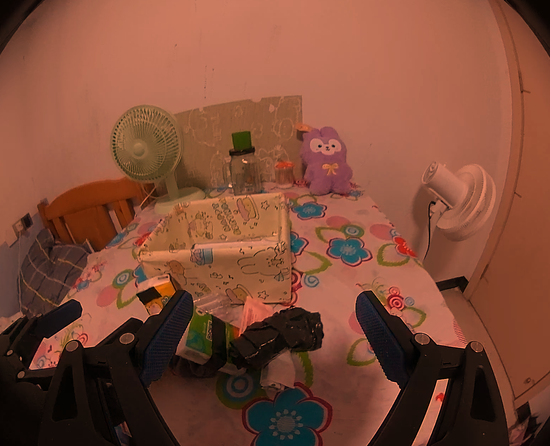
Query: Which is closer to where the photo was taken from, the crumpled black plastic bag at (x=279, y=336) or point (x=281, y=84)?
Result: crumpled black plastic bag at (x=279, y=336)
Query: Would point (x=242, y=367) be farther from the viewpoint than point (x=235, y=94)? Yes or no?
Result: No
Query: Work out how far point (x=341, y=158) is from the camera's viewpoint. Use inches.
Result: 22.6
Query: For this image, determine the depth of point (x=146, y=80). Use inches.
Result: 21.2
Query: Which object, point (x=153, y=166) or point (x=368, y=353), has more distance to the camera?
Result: point (x=153, y=166)
